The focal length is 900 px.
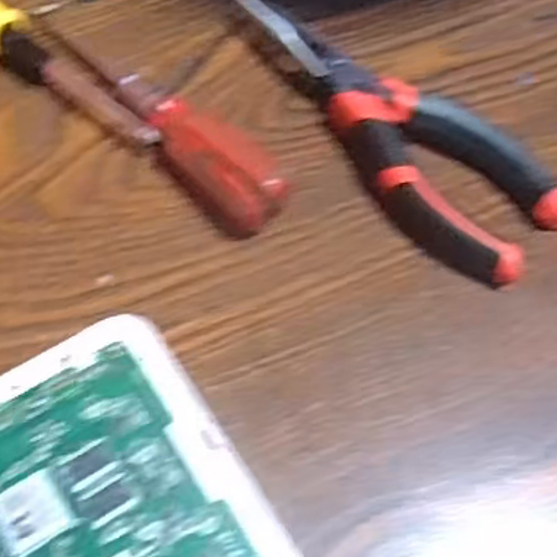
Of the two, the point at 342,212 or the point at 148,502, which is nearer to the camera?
the point at 148,502

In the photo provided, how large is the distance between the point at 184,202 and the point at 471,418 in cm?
13.0

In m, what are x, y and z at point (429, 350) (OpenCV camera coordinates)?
(0.053, 0.025, 0.324)

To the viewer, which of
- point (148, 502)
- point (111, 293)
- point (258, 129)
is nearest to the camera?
point (148, 502)

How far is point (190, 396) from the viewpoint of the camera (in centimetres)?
29.9

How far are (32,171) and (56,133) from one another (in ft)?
0.066

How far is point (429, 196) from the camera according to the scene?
1.091ft

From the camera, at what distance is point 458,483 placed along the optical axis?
304mm

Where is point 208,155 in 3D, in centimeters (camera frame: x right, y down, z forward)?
(-2.6, -4.6, 32.8)

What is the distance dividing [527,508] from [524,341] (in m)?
0.058

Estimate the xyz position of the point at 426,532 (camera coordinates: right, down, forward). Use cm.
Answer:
(4.7, 8.1, 29.6)

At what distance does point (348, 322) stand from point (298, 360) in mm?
24

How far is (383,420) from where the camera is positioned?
12.25 inches

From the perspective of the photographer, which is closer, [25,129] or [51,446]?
[51,446]

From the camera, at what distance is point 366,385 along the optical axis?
317mm

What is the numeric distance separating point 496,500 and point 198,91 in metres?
0.193

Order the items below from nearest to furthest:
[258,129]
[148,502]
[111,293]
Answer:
[148,502] → [111,293] → [258,129]

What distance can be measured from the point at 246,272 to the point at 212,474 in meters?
0.078

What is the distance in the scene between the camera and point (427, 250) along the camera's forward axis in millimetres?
339

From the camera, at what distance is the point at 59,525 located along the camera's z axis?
0.905 ft

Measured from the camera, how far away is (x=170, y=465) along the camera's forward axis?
11.29 inches

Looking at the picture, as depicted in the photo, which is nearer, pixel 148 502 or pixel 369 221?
pixel 148 502

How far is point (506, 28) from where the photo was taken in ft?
1.277
